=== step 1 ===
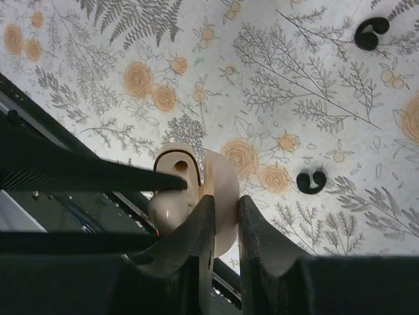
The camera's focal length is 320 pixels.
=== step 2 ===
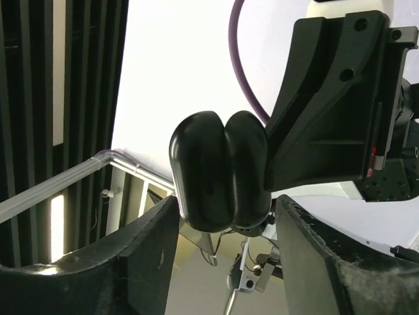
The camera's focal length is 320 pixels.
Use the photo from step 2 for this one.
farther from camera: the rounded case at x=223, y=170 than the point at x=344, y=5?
no
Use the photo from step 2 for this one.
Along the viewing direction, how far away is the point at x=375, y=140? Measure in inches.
7.7
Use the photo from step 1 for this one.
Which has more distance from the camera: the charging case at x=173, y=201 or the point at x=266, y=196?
point at x=266, y=196
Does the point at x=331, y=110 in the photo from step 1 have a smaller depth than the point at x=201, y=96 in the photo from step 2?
yes
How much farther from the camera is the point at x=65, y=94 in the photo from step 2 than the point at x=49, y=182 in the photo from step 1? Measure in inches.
84.6
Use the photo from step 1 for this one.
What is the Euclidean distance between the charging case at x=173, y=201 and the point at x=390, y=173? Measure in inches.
8.6
